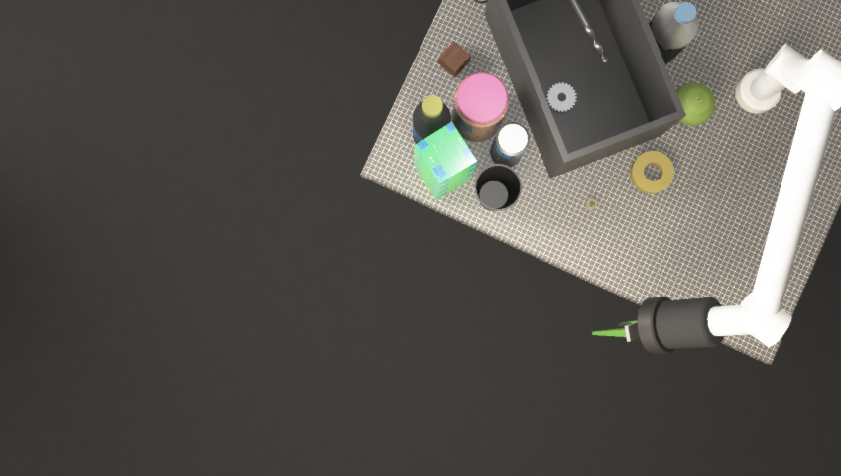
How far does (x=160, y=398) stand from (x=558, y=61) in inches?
50.49

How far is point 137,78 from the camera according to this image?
2.54 m

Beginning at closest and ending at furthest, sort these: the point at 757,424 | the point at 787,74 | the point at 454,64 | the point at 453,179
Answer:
the point at 787,74
the point at 453,179
the point at 454,64
the point at 757,424

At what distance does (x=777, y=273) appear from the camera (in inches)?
54.75

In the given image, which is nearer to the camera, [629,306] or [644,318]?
[644,318]

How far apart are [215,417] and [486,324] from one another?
67.1 centimetres

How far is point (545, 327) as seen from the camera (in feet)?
8.18

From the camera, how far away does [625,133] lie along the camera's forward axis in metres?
1.60

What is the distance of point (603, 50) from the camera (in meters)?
1.78

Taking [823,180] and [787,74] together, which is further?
[823,180]

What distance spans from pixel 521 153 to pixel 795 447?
126.5 cm

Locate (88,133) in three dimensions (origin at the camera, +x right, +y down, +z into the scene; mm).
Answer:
(-794, -250, 2530)

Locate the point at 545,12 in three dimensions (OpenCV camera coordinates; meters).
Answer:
(0.212, -0.382, 1.789)

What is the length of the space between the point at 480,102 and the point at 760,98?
0.48 m

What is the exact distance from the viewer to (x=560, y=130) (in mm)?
1771

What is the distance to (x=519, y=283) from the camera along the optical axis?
250.3 cm

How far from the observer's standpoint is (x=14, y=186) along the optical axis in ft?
8.26
